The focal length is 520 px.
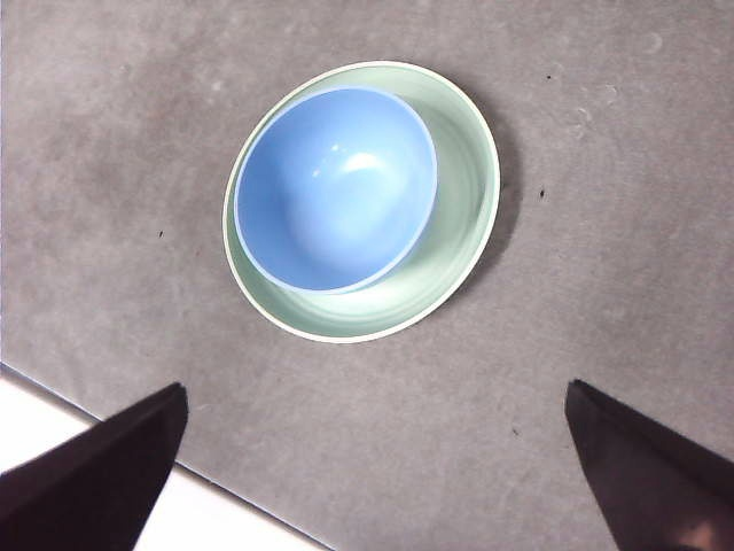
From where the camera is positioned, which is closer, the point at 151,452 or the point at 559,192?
the point at 151,452

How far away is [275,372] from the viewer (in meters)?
0.367

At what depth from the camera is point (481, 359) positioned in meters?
0.321

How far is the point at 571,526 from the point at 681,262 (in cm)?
16.0

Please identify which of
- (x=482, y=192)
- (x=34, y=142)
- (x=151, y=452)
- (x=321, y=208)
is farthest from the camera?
(x=34, y=142)

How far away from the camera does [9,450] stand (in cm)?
43.2

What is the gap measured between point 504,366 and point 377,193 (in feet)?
0.487

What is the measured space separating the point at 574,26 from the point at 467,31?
7.3 cm

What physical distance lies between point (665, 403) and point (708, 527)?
0.770 feet

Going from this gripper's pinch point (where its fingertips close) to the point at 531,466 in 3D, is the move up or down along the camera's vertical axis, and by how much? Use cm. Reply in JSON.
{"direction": "down", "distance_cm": 8.1}

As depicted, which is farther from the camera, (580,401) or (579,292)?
(579,292)

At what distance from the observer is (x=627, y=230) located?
0.309m

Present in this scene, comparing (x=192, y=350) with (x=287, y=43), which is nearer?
(x=192, y=350)

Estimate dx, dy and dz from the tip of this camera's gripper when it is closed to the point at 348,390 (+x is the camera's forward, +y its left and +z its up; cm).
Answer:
(22.3, 2.0, -4.9)

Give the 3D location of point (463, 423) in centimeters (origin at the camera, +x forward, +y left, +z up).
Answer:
(31.6, -5.3, -9.1)

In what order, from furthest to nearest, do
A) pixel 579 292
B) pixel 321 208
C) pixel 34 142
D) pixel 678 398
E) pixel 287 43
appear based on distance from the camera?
pixel 34 142
pixel 287 43
pixel 321 208
pixel 579 292
pixel 678 398

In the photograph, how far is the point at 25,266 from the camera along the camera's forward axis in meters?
0.471

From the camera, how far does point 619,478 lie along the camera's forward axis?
0.325 feet

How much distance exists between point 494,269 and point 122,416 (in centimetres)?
26.3

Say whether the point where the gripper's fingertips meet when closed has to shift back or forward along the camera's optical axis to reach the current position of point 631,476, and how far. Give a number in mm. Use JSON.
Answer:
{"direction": "back", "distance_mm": 27}

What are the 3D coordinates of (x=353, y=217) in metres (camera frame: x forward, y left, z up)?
(0.372, 0.016, 0.041)

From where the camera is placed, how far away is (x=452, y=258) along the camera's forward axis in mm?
341

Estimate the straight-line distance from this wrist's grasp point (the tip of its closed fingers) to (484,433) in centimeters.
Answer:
20.9

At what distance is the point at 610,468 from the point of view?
0.102m

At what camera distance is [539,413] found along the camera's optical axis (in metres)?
0.303

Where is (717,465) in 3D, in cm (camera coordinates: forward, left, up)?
(8.2, -5.4, -3.0)

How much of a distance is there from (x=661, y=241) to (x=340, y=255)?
7.84 inches
